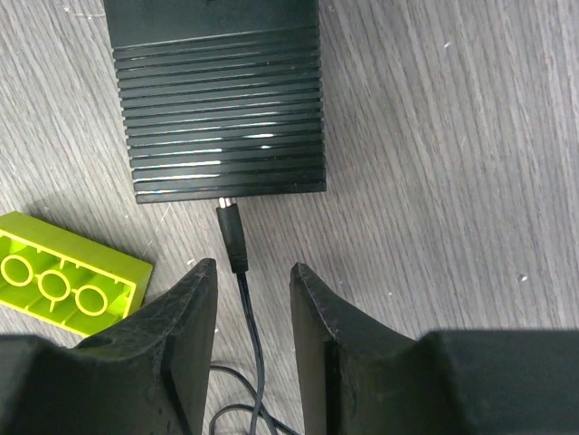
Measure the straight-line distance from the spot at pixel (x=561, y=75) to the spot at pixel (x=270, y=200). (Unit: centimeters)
Around 11.1 centimeters
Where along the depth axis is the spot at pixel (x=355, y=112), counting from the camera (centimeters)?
Around 14.7 centimeters
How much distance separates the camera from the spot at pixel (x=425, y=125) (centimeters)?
Around 14.8 centimeters
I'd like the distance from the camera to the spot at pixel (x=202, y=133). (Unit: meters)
Around 0.124 meters
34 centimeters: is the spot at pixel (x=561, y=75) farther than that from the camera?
No
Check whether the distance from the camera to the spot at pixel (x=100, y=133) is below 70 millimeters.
No
